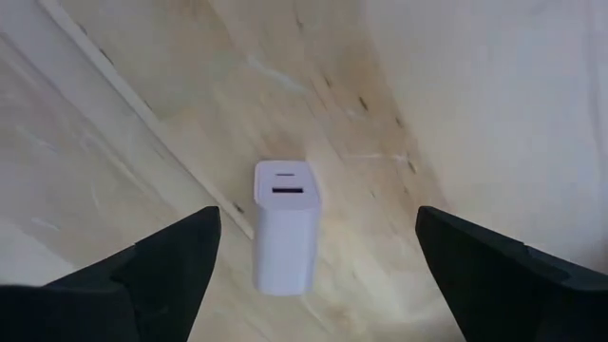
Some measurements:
Operator: is it lined up with the white charger block @ 283,228 within 9 mm or not
Robot: No.
